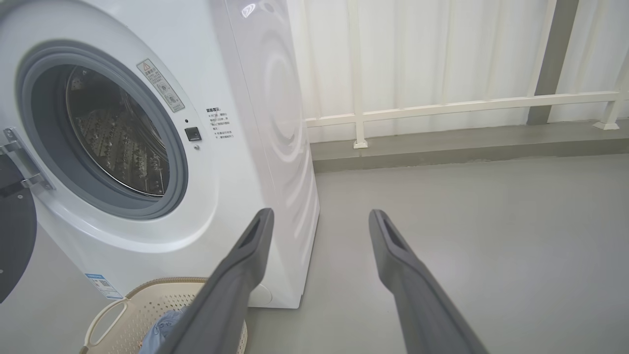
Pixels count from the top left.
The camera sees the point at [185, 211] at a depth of 49 cm.
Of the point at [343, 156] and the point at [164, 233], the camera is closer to the point at [164, 233].
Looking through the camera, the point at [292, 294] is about 56 cm away.
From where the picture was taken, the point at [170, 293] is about 59 cm away.
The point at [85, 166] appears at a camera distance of 54 cm.
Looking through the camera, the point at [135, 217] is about 52 cm away.
